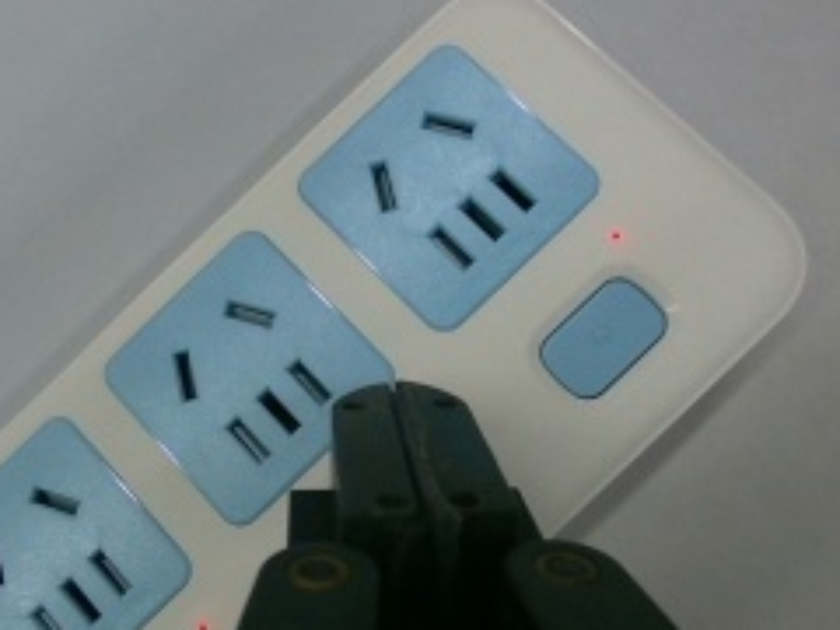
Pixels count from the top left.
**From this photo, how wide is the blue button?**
Around 1.1 centimeters

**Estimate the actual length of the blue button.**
Around 1.8 centimeters

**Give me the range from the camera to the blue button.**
Around 11.1 centimeters

